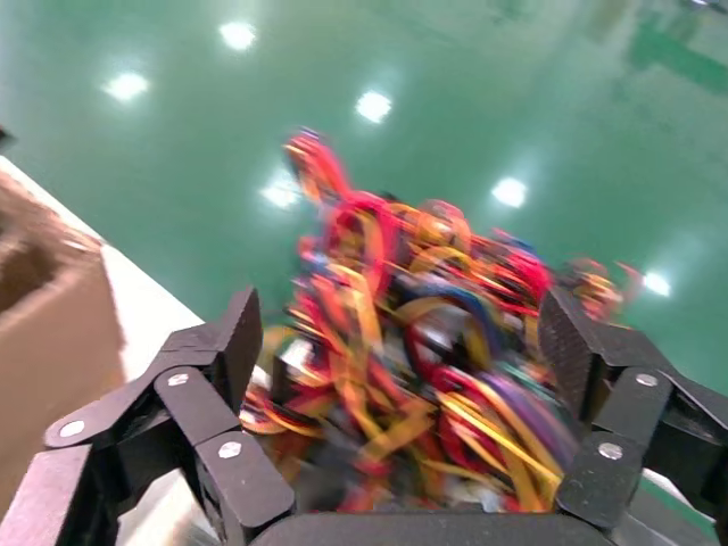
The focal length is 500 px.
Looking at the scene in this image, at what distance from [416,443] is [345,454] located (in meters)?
0.036

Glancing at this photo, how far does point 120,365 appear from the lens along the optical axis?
0.449 m

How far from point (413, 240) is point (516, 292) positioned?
0.067 meters

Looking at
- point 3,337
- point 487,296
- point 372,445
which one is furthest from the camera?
point 3,337

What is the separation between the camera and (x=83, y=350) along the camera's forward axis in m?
0.401

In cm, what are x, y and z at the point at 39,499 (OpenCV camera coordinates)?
(-4.9, 3.5, 7.5)

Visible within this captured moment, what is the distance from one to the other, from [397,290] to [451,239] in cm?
6.4

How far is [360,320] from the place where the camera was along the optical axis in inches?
8.20

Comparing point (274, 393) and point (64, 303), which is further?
point (64, 303)

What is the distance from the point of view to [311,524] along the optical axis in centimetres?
6.7

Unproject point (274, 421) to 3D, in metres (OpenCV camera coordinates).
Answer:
(-0.041, 0.068, 0.226)

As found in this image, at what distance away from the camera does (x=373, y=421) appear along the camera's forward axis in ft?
0.679

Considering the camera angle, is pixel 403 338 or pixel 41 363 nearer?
pixel 403 338

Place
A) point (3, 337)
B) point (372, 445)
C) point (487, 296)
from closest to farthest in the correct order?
1. point (372, 445)
2. point (487, 296)
3. point (3, 337)

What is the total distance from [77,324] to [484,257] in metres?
0.312

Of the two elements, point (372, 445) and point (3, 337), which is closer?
point (372, 445)

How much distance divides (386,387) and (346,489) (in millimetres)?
55

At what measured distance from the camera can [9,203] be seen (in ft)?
1.272

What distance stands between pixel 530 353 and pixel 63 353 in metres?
0.346

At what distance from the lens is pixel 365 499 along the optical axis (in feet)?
0.685

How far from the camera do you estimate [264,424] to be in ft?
0.745

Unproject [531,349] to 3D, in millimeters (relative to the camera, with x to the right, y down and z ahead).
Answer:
(84, 39, 248)

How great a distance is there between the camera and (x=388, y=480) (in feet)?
0.685
